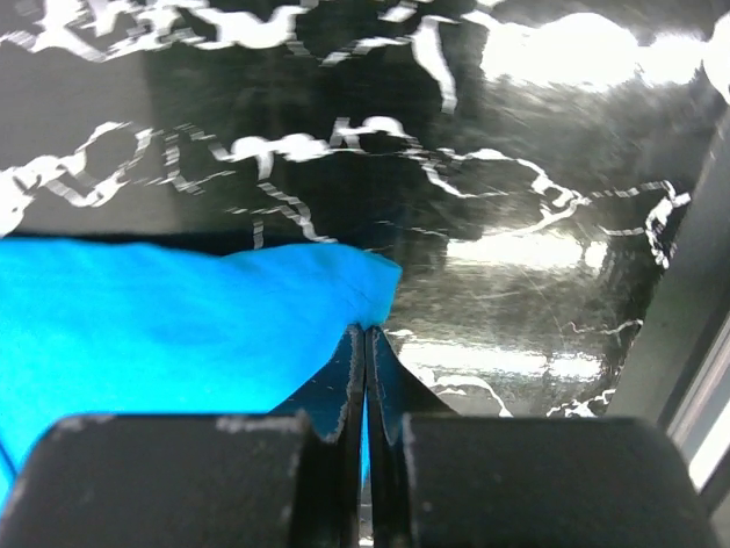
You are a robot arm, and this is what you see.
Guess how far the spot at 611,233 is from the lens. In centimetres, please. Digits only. 14.4
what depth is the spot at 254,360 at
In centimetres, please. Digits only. 18.6
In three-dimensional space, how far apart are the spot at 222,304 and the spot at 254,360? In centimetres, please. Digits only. 2.9
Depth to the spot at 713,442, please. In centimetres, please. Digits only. 18.7
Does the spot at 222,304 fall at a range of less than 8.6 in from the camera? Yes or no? Yes
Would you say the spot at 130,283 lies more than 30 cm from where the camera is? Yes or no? No
